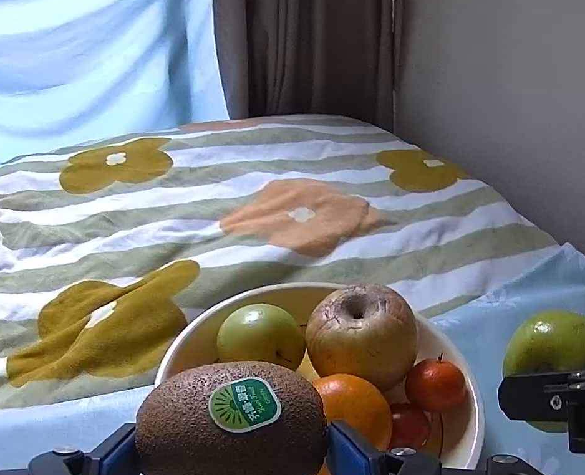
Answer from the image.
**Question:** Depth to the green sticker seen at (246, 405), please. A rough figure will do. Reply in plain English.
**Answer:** About 12 cm from the camera.

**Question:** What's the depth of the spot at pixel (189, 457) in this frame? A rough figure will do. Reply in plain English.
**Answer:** Estimated at 12 cm.

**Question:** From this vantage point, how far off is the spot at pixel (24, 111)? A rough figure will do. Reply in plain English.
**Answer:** 128 cm, roughly.

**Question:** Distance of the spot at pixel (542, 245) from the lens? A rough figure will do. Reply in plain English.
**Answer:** I'd estimate 78 cm.

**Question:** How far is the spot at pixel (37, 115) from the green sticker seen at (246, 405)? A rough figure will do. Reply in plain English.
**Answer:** 150 cm

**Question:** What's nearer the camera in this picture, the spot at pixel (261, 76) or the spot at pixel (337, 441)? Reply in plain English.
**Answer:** Closer: the spot at pixel (337, 441)

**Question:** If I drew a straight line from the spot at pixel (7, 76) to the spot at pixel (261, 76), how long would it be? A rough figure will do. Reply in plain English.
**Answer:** Approximately 82 cm.

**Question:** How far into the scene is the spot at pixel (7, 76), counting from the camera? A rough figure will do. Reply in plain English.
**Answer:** About 122 cm.

